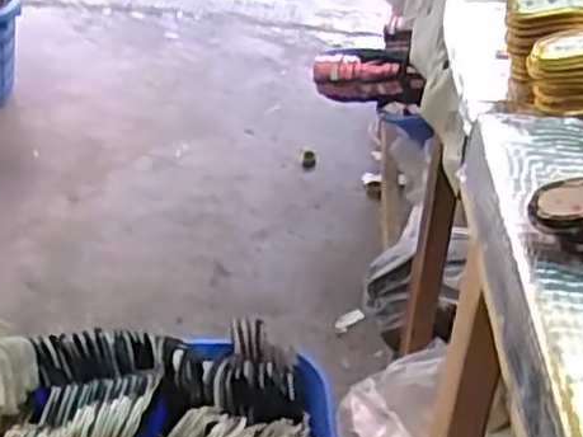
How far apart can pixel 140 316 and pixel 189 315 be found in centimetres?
9.4

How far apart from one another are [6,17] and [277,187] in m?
0.80

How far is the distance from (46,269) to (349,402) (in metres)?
0.79

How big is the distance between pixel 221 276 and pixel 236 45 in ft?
4.13

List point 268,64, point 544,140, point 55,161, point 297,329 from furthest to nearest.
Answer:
1. point 268,64
2. point 55,161
3. point 297,329
4. point 544,140

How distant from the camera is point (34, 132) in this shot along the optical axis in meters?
2.13

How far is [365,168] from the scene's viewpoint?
6.841ft

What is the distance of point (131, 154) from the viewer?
2145 mm

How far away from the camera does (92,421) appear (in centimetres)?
110.0

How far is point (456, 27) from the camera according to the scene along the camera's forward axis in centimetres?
100.1

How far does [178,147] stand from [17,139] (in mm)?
403

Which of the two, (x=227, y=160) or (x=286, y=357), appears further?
(x=227, y=160)

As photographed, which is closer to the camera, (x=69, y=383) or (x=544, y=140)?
(x=544, y=140)

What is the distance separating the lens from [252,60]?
2628 millimetres

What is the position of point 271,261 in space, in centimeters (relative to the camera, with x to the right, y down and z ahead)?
(-4.3, 9.1, 177.5)

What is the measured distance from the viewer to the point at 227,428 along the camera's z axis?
3.593 ft

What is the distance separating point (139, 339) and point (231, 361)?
0.459 ft

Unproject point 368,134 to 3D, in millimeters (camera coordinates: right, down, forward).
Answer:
(205, -223, 2153)

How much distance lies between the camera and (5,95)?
2.11 m

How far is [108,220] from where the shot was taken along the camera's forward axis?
71.99 inches

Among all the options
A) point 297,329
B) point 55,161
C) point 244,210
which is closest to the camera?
point 297,329

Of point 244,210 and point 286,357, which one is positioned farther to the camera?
point 244,210

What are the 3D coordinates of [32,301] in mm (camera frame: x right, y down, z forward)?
(-497, 159, 1605)
